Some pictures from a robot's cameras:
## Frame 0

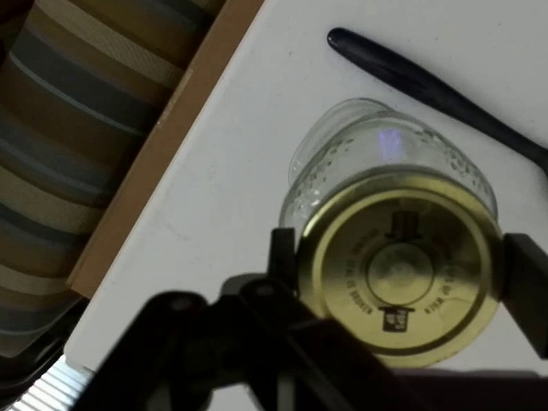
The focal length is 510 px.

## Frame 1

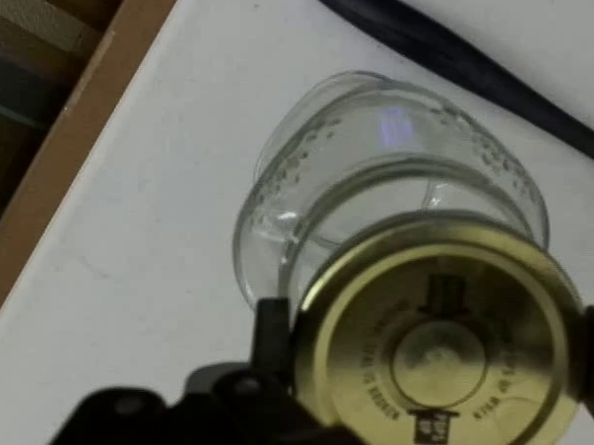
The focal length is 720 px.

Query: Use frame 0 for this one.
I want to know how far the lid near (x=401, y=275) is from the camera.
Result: Approximately 152 millimeters.
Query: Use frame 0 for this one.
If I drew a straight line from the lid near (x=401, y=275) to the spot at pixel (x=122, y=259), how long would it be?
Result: Roughly 262 millimeters in a straight line.
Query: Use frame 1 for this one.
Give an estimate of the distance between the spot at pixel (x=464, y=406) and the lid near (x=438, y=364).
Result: They're about 11 millimeters apart.
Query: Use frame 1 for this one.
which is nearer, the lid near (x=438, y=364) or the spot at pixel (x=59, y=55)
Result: Pretty sure it's the lid near (x=438, y=364).
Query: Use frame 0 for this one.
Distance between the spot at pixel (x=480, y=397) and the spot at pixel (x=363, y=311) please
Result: Roughly 68 millimeters.
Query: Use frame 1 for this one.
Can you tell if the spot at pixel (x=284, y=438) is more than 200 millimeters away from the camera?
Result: no
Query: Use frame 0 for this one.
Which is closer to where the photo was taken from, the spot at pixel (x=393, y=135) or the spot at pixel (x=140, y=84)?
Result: The nearer one is the spot at pixel (x=393, y=135).
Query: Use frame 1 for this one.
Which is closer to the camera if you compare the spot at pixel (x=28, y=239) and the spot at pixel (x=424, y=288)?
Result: The spot at pixel (x=424, y=288) is the nearer one.
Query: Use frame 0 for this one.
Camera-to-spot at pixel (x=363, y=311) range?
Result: Somewhere near 155 millimeters.
